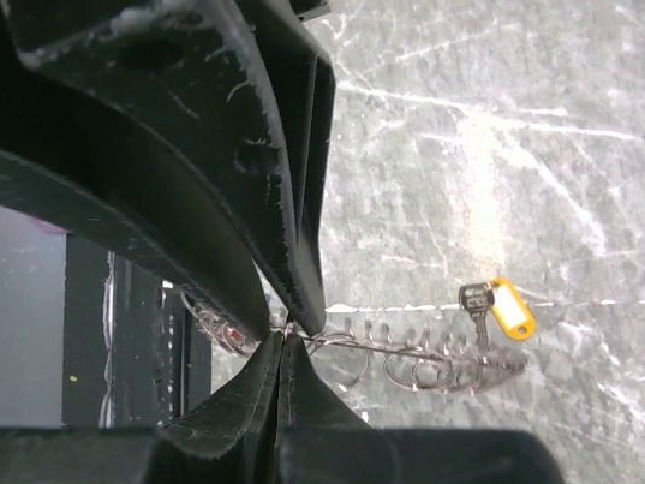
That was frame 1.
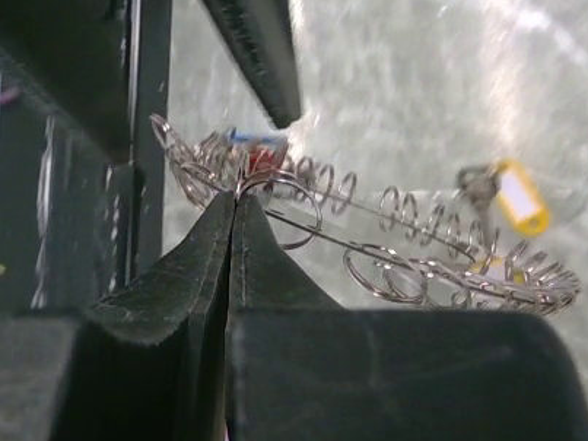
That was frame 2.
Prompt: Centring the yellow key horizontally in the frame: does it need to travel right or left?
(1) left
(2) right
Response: 1

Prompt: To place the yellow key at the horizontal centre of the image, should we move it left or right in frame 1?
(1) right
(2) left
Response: 2

